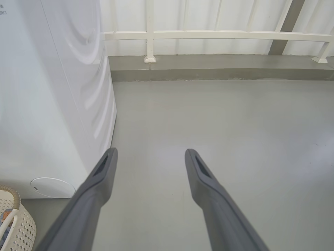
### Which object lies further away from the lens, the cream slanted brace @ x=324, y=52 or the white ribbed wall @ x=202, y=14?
The cream slanted brace.

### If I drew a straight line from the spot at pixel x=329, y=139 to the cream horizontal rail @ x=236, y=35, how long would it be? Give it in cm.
65.7 cm.

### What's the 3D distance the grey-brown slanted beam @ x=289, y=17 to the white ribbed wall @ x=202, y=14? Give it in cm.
50.2 cm.

